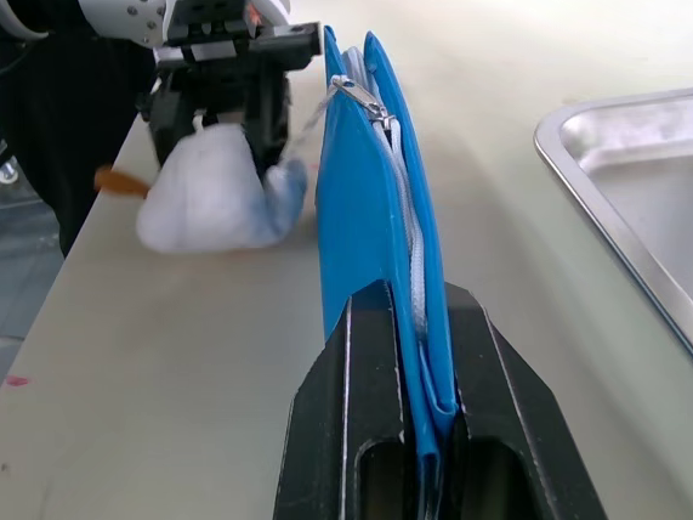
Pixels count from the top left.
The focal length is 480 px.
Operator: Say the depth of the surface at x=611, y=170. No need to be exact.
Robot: ~24 centimetres
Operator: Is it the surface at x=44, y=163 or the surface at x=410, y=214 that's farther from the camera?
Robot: The surface at x=44, y=163
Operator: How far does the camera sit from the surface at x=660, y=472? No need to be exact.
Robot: ~13 centimetres
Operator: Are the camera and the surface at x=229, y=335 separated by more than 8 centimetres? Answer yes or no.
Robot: Yes
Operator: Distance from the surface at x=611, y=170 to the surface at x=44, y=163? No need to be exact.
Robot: ~91 centimetres
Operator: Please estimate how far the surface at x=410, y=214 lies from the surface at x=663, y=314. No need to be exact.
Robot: ~13 centimetres
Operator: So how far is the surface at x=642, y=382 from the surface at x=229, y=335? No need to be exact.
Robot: ~15 centimetres
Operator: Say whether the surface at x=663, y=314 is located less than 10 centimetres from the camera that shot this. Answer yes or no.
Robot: No
